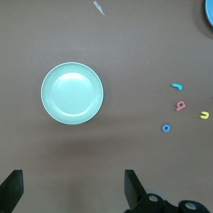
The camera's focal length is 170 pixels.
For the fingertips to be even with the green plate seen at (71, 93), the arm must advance 0.410 m.
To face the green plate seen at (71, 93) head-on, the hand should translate 0.035 m to the left and 0.076 m up.
